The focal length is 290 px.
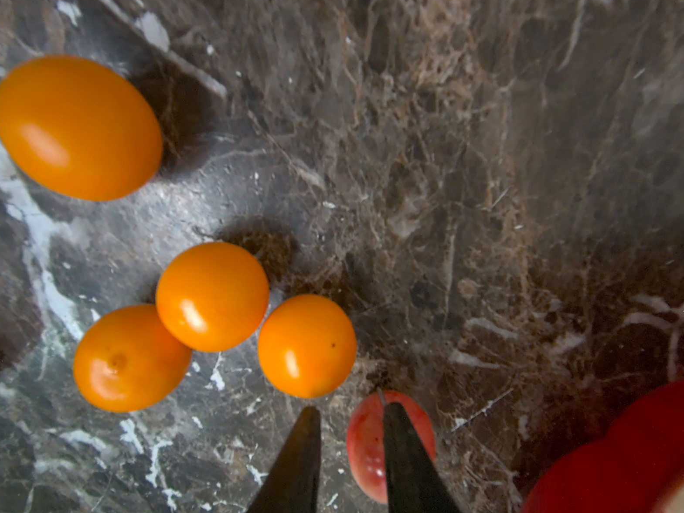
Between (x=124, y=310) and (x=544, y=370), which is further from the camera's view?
(x=544, y=370)

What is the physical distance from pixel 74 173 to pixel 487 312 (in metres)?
0.139

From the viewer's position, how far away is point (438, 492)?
61 millimetres

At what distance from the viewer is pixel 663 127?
95 millimetres

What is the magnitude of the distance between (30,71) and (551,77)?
0.139 meters

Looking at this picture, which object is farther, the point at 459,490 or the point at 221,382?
the point at 459,490

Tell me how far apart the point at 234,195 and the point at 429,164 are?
68 mm

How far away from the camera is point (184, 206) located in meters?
0.104

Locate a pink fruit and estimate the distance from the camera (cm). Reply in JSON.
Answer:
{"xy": [362, 442], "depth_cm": 10.8}

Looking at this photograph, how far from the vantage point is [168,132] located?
0.315 ft

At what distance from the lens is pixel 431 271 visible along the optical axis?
0.113 m

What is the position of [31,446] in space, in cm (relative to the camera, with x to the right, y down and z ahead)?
(-14.6, 8.3, 14.3)

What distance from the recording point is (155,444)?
0.469 feet

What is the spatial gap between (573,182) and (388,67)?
75mm

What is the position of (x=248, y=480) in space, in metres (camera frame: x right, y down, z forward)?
(-0.047, 0.106, 0.152)

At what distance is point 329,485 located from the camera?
153 mm

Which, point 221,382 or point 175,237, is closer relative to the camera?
point 175,237

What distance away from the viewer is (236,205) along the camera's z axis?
0.104 m
